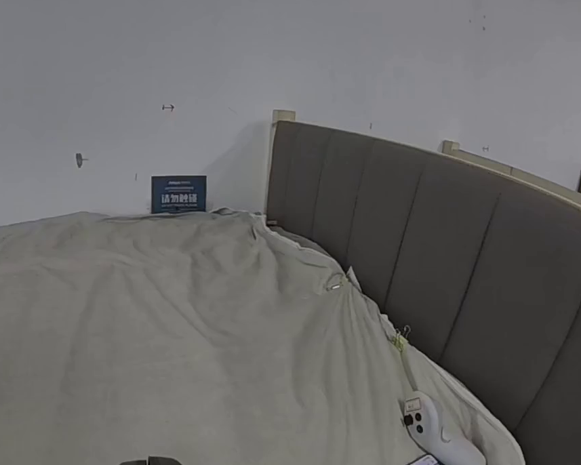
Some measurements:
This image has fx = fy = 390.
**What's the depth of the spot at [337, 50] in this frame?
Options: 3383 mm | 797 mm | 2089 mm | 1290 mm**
1290 mm

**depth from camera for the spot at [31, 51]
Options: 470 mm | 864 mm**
864 mm

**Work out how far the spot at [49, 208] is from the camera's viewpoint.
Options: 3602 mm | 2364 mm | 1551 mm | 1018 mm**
1018 mm

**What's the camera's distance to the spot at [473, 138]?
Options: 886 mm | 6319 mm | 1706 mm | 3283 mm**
1706 mm

